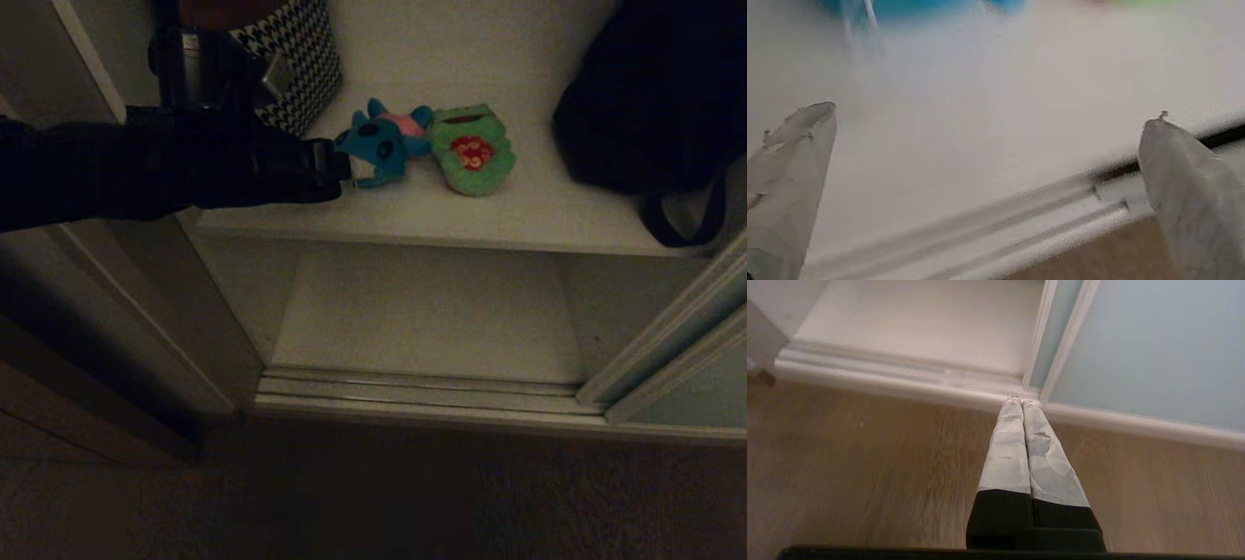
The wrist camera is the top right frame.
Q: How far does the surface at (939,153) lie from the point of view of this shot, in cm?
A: 23.0
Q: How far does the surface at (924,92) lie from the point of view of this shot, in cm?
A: 24.0
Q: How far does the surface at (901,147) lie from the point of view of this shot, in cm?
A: 22.2
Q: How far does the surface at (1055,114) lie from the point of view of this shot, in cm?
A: 27.4
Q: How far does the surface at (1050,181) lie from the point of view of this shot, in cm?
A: 25.7
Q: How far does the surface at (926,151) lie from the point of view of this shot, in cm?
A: 22.7
